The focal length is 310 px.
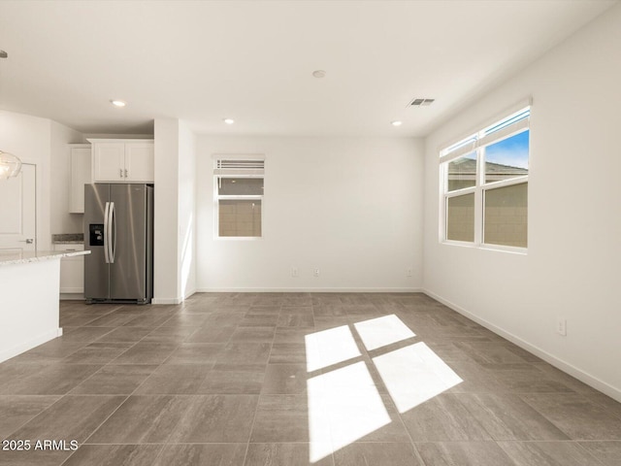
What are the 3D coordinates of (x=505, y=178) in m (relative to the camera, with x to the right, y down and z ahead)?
(2.13, -0.60, 3.41)

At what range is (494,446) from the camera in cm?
163

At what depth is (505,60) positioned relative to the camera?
287cm

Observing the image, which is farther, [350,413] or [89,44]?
[89,44]

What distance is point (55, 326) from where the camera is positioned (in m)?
3.26

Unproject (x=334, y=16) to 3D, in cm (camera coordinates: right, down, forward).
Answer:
(18, -159, 230)

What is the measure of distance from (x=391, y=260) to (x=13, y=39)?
535 cm

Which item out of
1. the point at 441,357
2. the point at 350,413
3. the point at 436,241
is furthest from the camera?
the point at 436,241

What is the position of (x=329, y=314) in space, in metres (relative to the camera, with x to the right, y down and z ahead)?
(0.25, 1.09, 4.18)

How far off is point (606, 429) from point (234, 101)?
14.3ft

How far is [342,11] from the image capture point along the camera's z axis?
7.35ft

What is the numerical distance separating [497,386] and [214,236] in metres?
4.57

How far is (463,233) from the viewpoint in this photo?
4328 millimetres

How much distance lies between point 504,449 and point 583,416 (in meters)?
0.73

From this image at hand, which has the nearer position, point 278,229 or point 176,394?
point 176,394

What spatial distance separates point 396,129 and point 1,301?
5.22m

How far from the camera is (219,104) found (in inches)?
157

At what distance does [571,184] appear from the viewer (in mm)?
2475

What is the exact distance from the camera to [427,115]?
14.3 feet

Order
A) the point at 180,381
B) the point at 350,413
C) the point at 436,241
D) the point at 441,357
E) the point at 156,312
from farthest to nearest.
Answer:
the point at 436,241, the point at 156,312, the point at 441,357, the point at 180,381, the point at 350,413

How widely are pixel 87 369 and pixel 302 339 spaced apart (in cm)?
186

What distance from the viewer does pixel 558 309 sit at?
2607 millimetres

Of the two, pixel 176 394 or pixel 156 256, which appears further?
pixel 156 256
